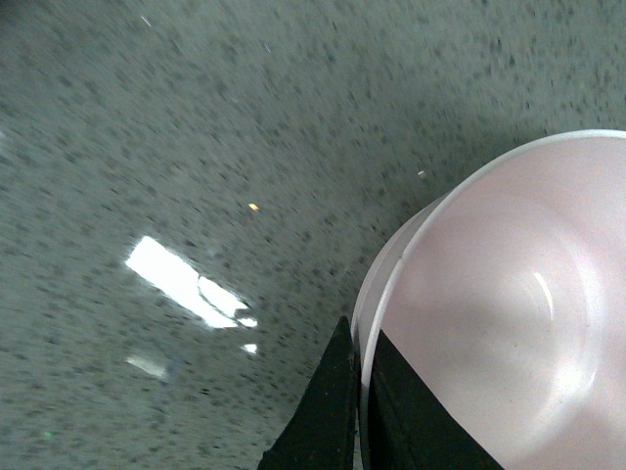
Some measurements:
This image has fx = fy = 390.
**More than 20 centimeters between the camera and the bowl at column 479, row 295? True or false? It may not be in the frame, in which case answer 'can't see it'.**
False.

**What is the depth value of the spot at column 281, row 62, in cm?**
13.6 centimeters.

